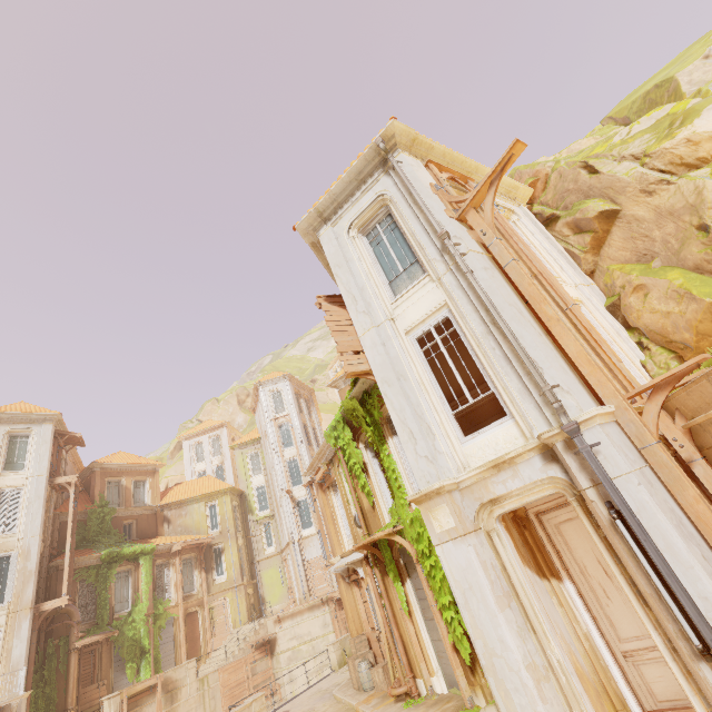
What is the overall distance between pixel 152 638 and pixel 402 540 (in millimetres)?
25734

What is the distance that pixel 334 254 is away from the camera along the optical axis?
10180 mm

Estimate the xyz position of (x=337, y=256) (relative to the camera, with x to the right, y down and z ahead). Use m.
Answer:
(-0.52, -2.82, 10.07)

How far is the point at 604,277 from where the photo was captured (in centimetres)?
1027

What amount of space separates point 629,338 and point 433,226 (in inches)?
237

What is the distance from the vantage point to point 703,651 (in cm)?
405

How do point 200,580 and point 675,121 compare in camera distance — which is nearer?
point 675,121

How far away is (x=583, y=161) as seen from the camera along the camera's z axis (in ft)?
34.7

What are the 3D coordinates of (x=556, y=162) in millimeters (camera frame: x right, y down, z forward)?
(6861, -6595, 12164)

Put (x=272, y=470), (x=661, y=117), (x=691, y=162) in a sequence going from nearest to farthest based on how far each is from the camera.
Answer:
1. (x=691, y=162)
2. (x=661, y=117)
3. (x=272, y=470)

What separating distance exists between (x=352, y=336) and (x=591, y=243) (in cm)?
754

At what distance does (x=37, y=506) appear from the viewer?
74.9 ft

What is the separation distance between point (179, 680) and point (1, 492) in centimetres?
1606

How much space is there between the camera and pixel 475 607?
5820mm

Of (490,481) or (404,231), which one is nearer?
(490,481)

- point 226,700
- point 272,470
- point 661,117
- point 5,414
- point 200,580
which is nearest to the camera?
point 661,117

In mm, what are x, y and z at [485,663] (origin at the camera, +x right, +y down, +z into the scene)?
(2027, 4810, 5566)

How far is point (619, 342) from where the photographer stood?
366 inches

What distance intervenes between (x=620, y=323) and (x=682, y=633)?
767cm

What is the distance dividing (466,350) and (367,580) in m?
10.1

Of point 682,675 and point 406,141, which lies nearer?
point 682,675

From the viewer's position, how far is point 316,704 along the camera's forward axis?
1435 cm

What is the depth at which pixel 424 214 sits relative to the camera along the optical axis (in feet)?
27.7
